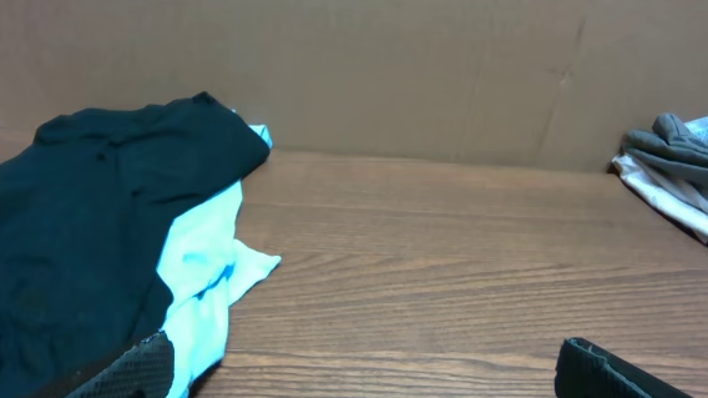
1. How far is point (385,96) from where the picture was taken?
Around 59.3 cm
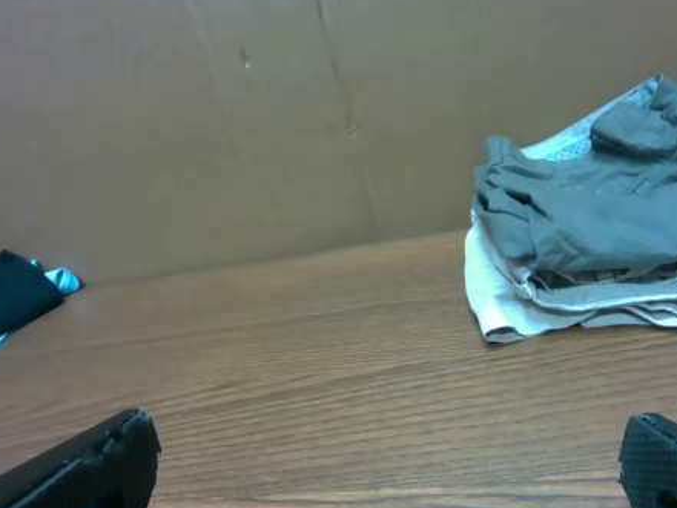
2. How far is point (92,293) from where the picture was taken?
Around 73.7 cm
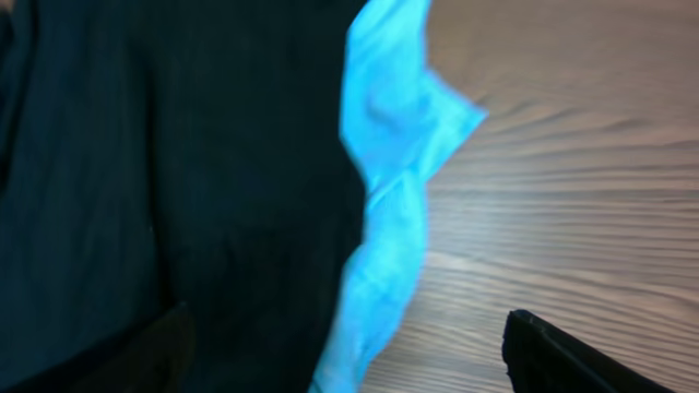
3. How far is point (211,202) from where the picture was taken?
Around 23.0 cm
